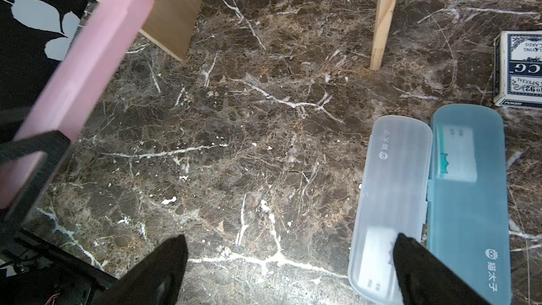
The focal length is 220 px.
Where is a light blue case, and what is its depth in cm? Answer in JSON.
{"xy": [467, 186], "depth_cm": 26.0}
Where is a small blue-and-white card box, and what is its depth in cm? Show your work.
Location: (533, 83)
Edges: (533, 31), (533, 108)
Span in pixels = 108 - 31 = 77 px
Actual span ≈ 9.4 cm
Distance = focal length · actual span / span in pixels = 220 · 9.4 / 77 = 26.9 cm
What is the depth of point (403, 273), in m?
0.09
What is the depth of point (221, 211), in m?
0.35
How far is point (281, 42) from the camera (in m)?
0.40
